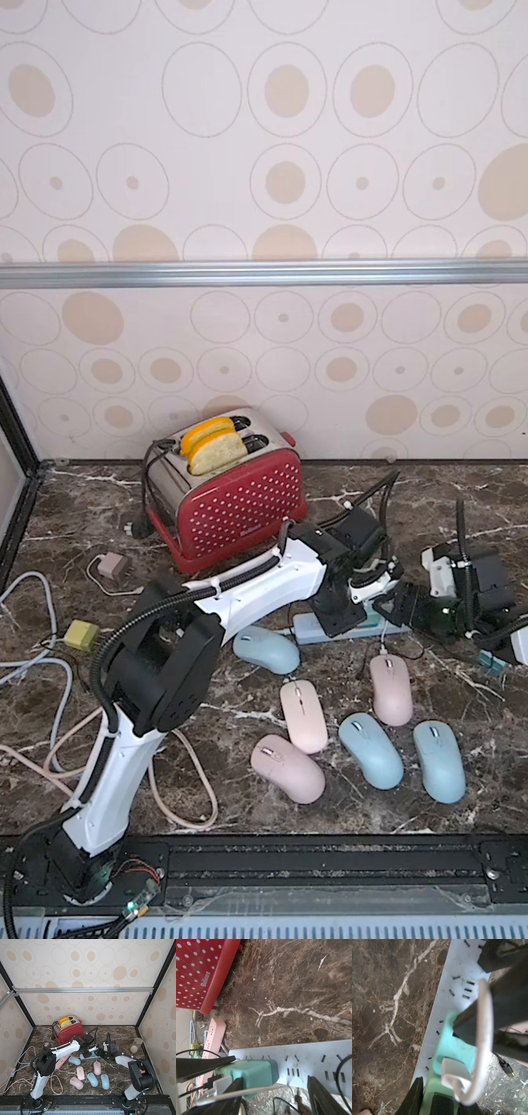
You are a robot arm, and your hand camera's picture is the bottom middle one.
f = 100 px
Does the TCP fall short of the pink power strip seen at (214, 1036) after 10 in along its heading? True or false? False
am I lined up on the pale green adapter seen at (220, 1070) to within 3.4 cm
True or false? False
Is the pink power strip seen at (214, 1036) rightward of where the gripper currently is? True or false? False
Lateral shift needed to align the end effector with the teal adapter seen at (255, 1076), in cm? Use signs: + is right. -2.1
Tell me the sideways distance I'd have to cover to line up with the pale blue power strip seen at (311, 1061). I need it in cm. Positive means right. +3.6
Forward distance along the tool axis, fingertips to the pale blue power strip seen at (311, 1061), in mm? 13
